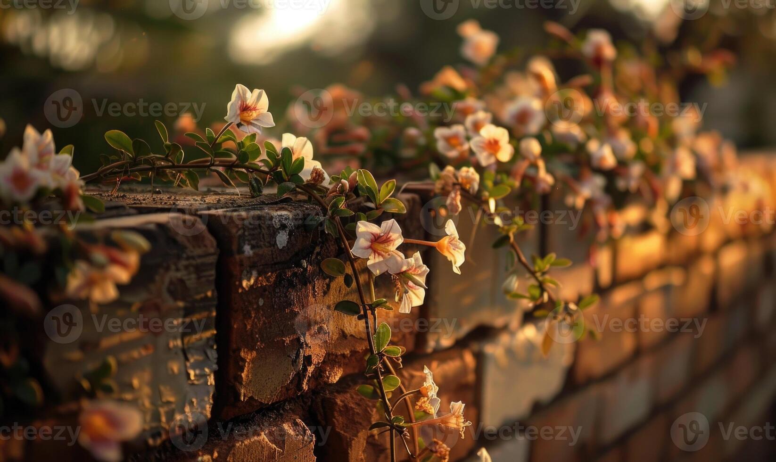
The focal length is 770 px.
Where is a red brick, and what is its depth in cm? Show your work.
Pixel: (609, 339)
Opposite edges: (582, 383), (631, 283)
Size in pixels = √((631 - 582)² + (383 - 283)²) = 111 px
Actual size ≈ 11.8 cm
Depth = focal length × actual size / size in pixels = 770 × 11.8 / 111 = 81.9 cm
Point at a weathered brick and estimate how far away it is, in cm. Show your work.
Pixel: (146, 327)
Opposite edges: (64, 456), (190, 218)
Size in pixels = √((190 - 64)² + (456 - 218)²) = 269 px
Actual size ≈ 13.9 cm
Depth = focal length × actual size / size in pixels = 770 × 13.9 / 269 = 39.8 cm
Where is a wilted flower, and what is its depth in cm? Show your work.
Pixel: (103, 273)
Opposite edges: (67, 294), (139, 252)
Size in pixels = √((139 - 67)² + (294 - 252)²) = 83 px
Actual size ≈ 3.9 cm
Depth = focal length × actual size / size in pixels = 770 × 3.9 / 83 = 36.2 cm
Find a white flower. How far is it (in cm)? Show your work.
Pixel: (411, 284)
Opposite edges: (407, 313), (416, 251)
Size in pixels = √((416 - 407)² + (313 - 251)²) = 63 px
Actual size ≈ 3.7 cm
Depth = focal length × actual size / size in pixels = 770 × 3.7 / 63 = 45.2 cm
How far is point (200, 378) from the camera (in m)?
0.423
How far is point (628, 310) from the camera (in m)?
0.852
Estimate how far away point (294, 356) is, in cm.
46.3
